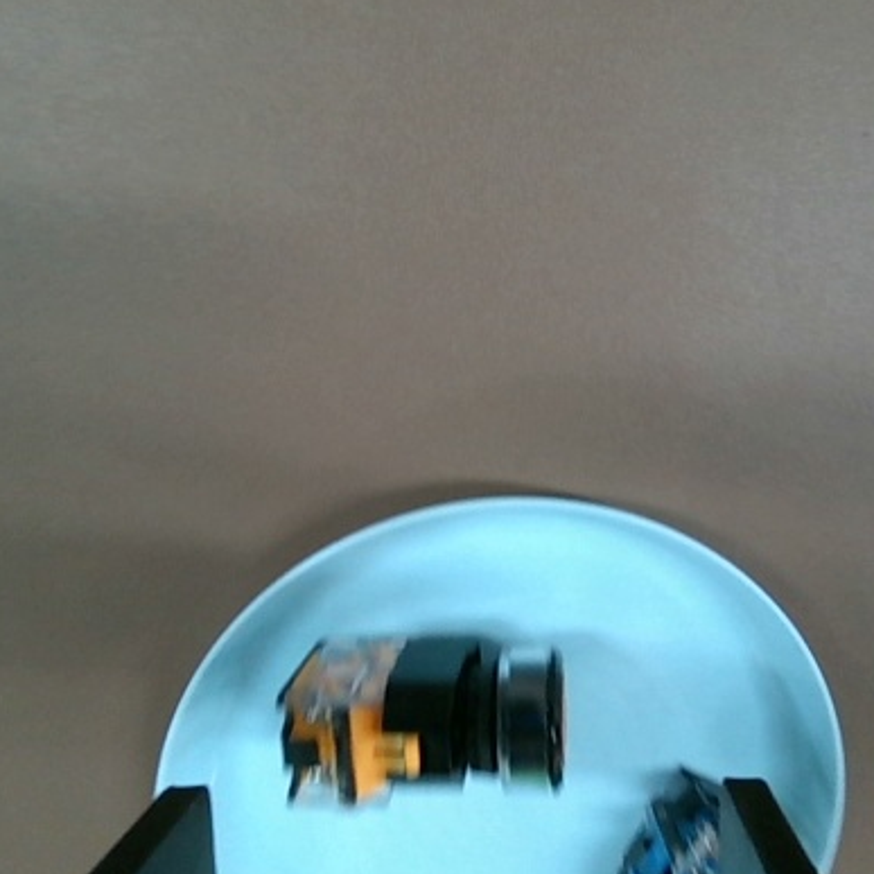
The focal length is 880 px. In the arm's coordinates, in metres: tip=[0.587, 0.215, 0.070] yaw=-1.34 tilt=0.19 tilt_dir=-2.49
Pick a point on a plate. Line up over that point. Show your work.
Plate: at (473, 574)
Where the gripper would land: (467, 681)
Error right in the image ≈ 0.004 m
Error up in the image ≈ 0.016 m
Image right, in the arm's axes = (cos(yaw), sin(yaw)) = (cos(-1.34), sin(-1.34)) = (0.229, -0.973)
Image up, in the arm's axes = (-sin(yaw), cos(yaw)) = (0.973, 0.229)
Move = error right × image right + error up × image up = 0.004 × (0.229, -0.973) + 0.016 × (0.973, 0.229) = (0.016, 0.000) m
New position = tip + move = (0.587, 0.215) + (0.016, 0.000) = (0.603, 0.215) m
Length of the move = √(0.016² + 0.000²) = 0.016 m
Lined up already (within 0.02 m)? 0.016 < 0.02, so yes
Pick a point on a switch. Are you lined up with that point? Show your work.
Switch: at (430, 723)
Where the gripper would land: (467, 681)
Error right in the image ≈ -0.009 m
Error up in the image ≈ -0.006 m
Image right, in the arm's axes = (cos(yaw), sin(yaw)) = (cos(-1.34), sin(-1.34)) = (0.229, -0.973)
Image up, in the arm's axes = (-sin(yaw), cos(yaw)) = (0.973, 0.229)
Move = error right × image right + error up × image up = -0.009 × (0.229, -0.973) + (-0.006) × (0.973, 0.229) = (-0.008, 0.007) m
New position = tip + move = (0.587, 0.215) + (-0.008, 0.007) = (0.579, 0.222) m
Length of the move = √((-0.008)² + 0.007²) = 0.011 m
Lined up (within 0.02 m)? 0.011 < 0.02, so yes
